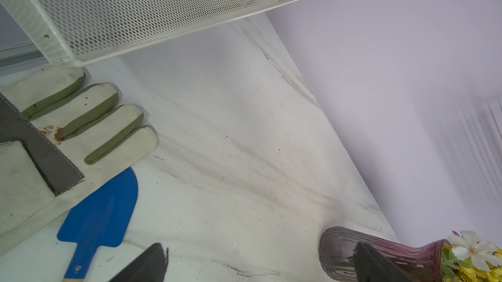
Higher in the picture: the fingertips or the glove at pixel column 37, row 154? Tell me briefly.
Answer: The glove at pixel column 37, row 154 is higher in the picture.
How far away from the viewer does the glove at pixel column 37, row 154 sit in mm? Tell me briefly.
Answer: Approximately 218 mm.
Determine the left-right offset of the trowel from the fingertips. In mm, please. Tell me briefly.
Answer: It comes to 202 mm to the left.
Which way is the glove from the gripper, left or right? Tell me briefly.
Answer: For the glove, it's left.
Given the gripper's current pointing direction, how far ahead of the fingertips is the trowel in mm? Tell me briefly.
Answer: 106 mm or so.
